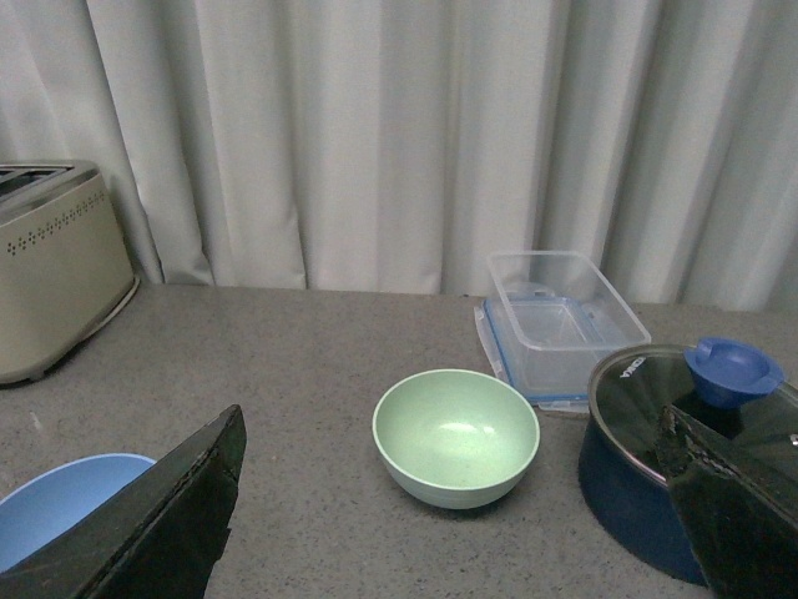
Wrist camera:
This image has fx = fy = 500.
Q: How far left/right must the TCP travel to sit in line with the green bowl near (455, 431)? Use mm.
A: right 43 mm
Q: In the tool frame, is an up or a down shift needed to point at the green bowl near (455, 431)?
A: down
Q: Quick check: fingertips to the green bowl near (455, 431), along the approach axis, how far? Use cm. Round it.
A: about 26 cm
